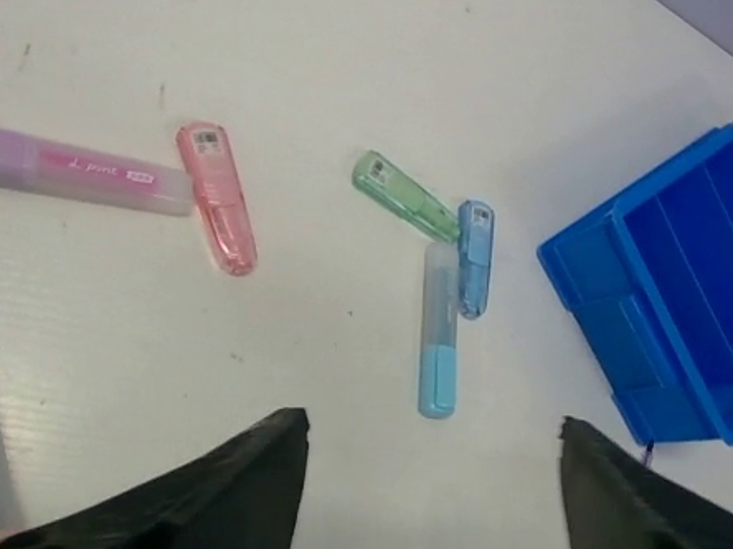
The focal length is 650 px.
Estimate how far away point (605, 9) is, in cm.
61.7
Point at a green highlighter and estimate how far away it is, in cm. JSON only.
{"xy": [380, 178], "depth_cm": 41.8}
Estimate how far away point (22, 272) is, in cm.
30.4
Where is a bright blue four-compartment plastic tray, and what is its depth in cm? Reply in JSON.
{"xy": [725, 292], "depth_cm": 59.9}
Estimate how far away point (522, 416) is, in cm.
47.0
